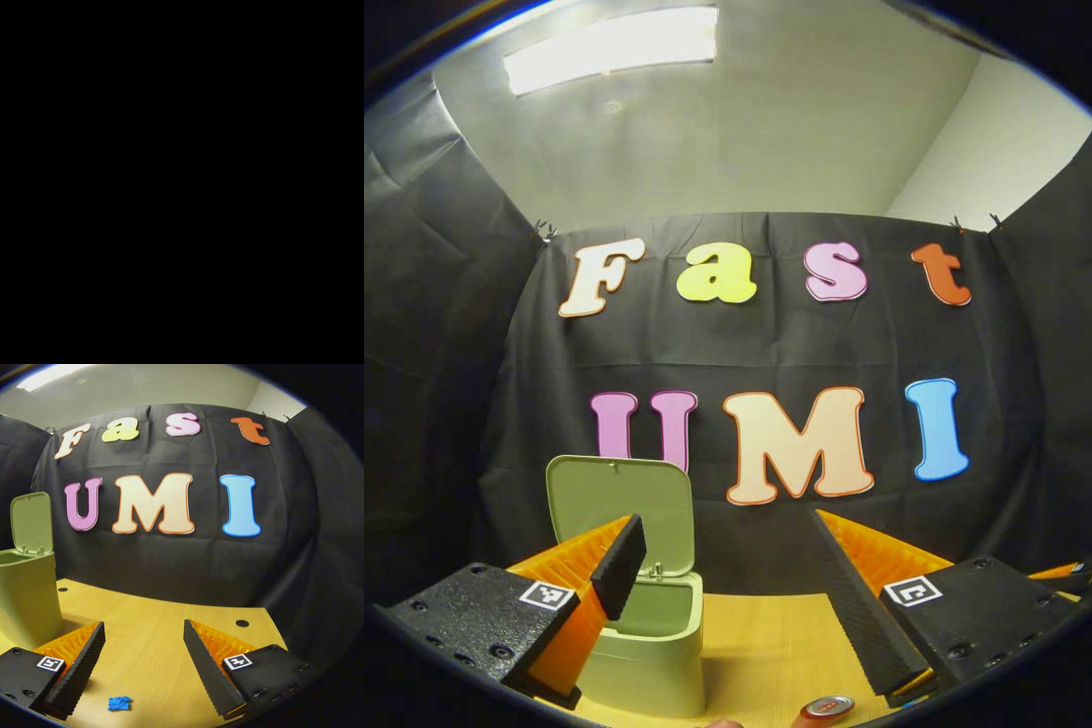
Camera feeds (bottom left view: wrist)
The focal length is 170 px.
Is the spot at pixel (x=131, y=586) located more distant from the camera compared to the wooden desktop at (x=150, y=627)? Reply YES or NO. YES.
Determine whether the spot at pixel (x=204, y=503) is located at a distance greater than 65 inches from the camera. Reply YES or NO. NO.
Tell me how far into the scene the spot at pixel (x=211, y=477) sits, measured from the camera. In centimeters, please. It's about 68.4 centimeters away.
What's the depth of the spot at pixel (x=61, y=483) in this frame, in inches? 29.9 inches, roughly.
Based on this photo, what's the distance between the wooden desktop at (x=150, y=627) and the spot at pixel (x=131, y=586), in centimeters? Straight line: 31.6 centimeters.
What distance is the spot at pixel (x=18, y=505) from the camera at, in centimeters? That's 30.1 centimeters.
